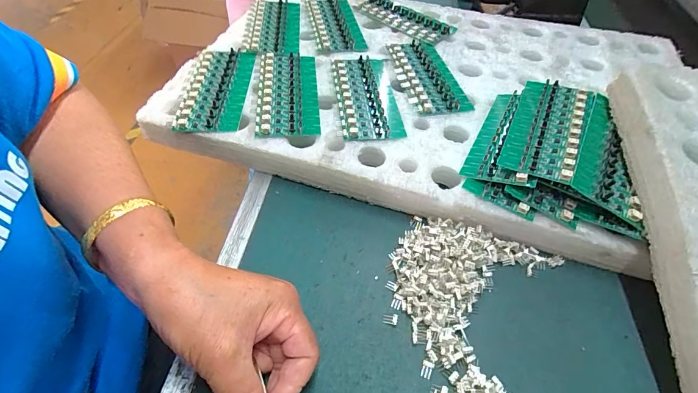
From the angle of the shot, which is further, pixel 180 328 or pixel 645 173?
pixel 645 173

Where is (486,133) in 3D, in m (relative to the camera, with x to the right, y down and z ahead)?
(0.134, -0.062, 0.359)

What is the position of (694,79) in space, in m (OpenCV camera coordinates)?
(0.299, -0.101, 0.319)

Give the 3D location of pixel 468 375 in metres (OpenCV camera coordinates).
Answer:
(0.081, 0.122, 0.251)

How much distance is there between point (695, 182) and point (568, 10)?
42.2 cm

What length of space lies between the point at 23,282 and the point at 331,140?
243 millimetres

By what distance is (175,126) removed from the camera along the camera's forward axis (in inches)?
13.93

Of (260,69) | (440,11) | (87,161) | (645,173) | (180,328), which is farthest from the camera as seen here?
(440,11)

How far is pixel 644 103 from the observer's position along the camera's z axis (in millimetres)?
301

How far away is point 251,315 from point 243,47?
0.34 m

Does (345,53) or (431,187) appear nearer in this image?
(431,187)

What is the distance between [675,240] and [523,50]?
0.31 metres

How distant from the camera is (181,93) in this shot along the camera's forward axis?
38.8 cm

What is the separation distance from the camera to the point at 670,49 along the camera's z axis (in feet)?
1.53

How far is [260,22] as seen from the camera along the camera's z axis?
48.1 cm

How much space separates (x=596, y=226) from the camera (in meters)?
0.30

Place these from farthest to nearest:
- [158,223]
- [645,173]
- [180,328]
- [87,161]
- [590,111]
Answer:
[590,111] → [645,173] → [87,161] → [158,223] → [180,328]

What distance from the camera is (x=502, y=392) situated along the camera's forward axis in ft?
0.80

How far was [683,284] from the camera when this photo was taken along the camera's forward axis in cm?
23.9

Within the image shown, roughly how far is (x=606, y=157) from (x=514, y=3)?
395 millimetres

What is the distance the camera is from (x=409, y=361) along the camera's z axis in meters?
0.26

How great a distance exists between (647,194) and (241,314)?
30.2 cm

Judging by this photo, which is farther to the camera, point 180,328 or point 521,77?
point 521,77
